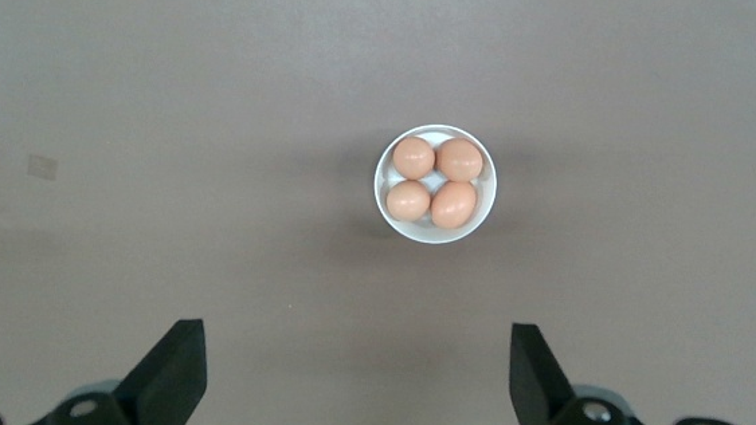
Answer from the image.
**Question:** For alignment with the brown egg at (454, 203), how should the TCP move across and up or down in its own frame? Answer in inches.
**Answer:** Right 2.8in; down 1.4in.

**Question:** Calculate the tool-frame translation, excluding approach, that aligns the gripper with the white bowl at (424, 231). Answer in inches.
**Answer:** Right 1.7in; down 2.7in.

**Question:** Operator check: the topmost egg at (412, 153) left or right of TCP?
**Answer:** Right.

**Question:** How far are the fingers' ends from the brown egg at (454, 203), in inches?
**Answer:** Around 13.8in.

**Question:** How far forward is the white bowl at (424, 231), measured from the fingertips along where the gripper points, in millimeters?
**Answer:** Around 357mm.

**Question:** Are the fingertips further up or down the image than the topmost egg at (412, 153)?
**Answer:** Down.

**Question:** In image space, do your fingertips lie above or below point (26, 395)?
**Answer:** Above.

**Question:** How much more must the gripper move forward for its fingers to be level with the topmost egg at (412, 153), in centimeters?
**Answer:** Around 34.0cm.

